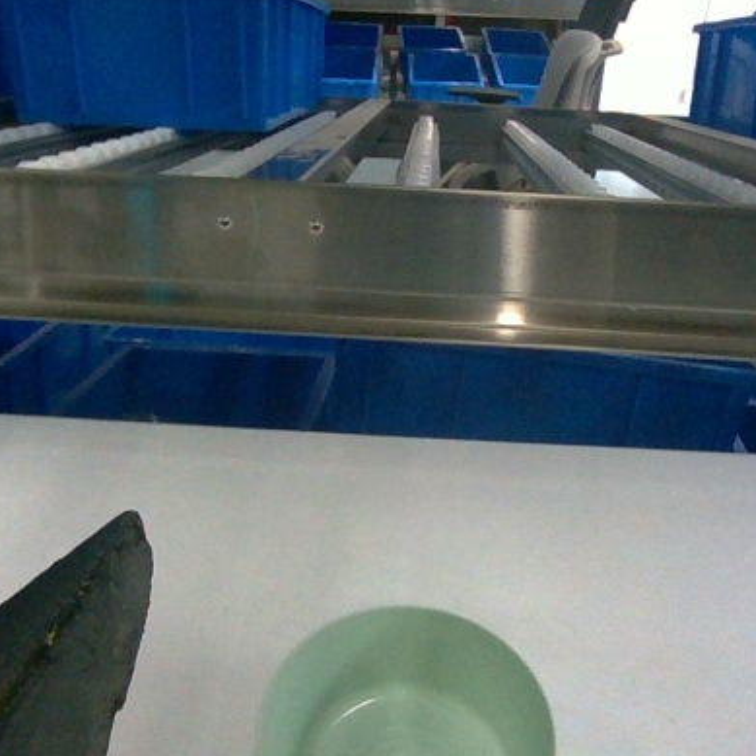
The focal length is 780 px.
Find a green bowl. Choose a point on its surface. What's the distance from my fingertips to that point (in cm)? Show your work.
Where the fingertips would meet: at (471, 542), depth ≈ 10.1 cm
Green bowl: at (401, 712), depth ≈ 36.4 cm
Forward = object depth − fingertip depth = 36.4 − 10.1 = 26.3 cm
Right of the fingertips ≈ -0.9 cm
Down from the fingertips ≈ 14.0 cm
Distance = √(forward² + right² + down²) = √(26.3² + (-0.9)² + 14.0²) = 29.8 cm
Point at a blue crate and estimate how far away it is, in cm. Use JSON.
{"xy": [241, 41], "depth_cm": 90.9}
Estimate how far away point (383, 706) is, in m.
0.367
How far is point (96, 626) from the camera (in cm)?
8.3
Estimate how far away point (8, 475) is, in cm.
51.2
